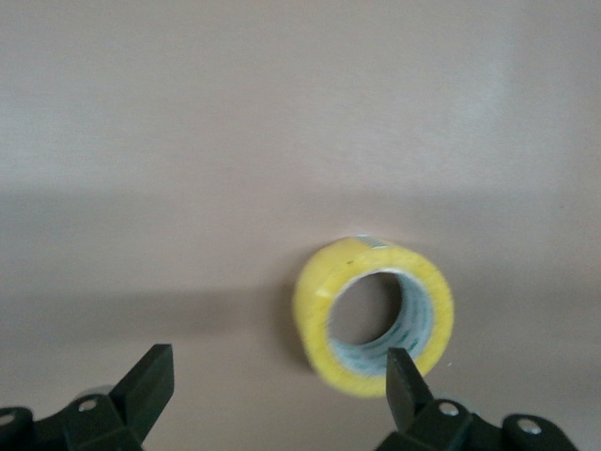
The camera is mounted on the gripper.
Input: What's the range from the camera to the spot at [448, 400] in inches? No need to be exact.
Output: Seen from the camera, the spot at [448, 400] lies at a depth of 4in.
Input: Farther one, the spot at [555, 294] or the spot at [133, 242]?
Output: Comparing the spot at [133, 242] and the spot at [555, 294], the more distant object is the spot at [555, 294].
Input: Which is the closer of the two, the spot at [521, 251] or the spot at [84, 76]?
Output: Comparing the spot at [521, 251] and the spot at [84, 76], the smaller distance from the camera belongs to the spot at [84, 76].
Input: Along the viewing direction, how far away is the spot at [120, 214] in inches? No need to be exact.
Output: The depth of the spot at [120, 214] is 10in.
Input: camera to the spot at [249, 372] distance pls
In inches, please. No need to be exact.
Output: The spot at [249, 372] is at a depth of 11in.
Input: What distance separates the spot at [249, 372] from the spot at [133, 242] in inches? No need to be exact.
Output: A string stretched from the spot at [249, 372] to the spot at [133, 242] would measure 5in.
